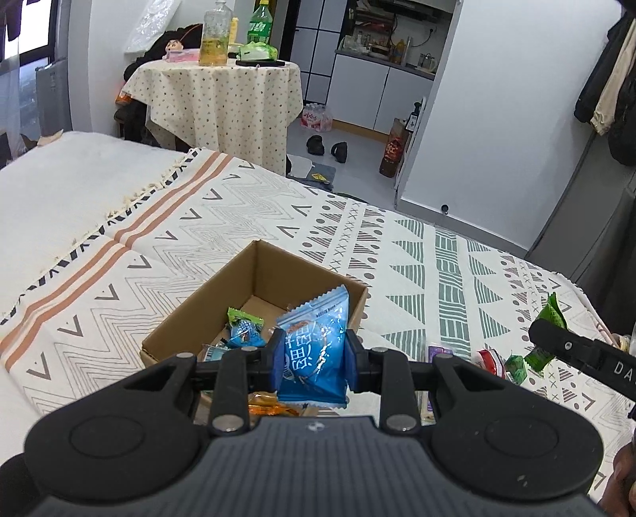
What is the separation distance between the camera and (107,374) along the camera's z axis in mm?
272

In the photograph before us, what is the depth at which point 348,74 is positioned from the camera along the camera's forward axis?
7.353ft

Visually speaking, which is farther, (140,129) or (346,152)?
(346,152)

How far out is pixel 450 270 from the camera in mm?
561

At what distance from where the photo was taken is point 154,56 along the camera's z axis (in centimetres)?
103.2

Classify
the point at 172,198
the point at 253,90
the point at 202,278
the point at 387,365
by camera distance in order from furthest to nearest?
the point at 253,90
the point at 172,198
the point at 202,278
the point at 387,365

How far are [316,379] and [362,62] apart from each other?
274.5 cm

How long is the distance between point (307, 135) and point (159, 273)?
2181 mm

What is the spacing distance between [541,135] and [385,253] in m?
1.349

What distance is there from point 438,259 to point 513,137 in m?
1.174

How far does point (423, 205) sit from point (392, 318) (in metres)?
1.318

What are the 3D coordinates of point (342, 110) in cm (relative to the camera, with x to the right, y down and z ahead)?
(25.4, -144.4, 249.9)

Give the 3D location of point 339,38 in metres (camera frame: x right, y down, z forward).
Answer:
(0.248, -2.339, 2.390)

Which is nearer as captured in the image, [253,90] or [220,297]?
[220,297]

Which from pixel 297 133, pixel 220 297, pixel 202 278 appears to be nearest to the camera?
pixel 220 297

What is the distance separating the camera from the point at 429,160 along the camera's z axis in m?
1.427

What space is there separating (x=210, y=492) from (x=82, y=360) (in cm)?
37.0

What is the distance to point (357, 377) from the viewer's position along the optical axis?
10.0 centimetres

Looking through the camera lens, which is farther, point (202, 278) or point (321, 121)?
point (321, 121)

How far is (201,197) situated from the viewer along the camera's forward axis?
60.5 centimetres

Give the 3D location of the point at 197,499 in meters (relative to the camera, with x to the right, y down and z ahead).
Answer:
(-0.020, 0.040, 0.036)

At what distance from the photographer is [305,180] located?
1.694 metres

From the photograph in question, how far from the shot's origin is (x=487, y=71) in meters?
1.020
